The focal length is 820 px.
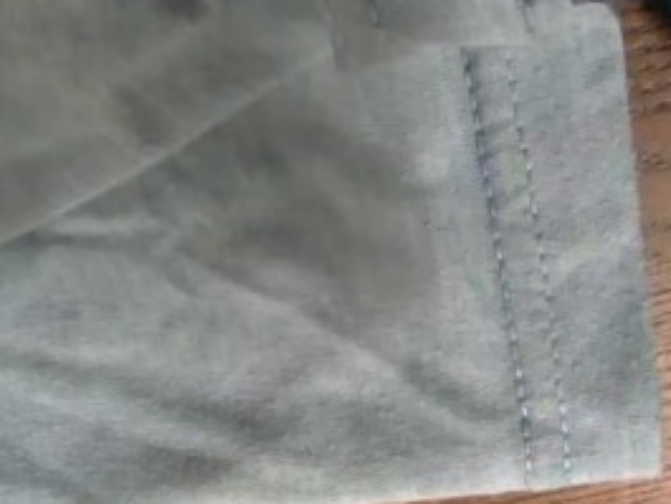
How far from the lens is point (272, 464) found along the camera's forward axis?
14.8cm

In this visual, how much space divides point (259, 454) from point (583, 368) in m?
0.058

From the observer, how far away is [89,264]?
138mm

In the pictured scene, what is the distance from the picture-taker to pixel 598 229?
0.126 m

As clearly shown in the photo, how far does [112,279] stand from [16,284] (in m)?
0.017

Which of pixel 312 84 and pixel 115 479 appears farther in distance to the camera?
pixel 115 479

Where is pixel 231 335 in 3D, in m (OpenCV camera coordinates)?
(-0.017, 0.014, 0.140)

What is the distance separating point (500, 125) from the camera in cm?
12.2

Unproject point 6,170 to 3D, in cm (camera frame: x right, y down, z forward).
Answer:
(-5.3, -1.3, 13.3)

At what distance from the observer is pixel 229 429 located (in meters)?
0.146

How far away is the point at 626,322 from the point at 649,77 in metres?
0.039

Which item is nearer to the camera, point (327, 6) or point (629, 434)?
point (327, 6)

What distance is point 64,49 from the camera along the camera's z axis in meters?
0.124

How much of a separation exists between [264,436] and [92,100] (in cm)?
6.4

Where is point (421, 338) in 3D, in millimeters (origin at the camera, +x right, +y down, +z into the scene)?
(14, 14, 136)

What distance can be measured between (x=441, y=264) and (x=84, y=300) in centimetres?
6.0

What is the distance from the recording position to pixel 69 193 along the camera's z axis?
0.439ft

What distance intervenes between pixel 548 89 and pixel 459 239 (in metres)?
0.026

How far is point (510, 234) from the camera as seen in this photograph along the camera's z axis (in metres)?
0.128

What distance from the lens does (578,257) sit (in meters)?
0.128
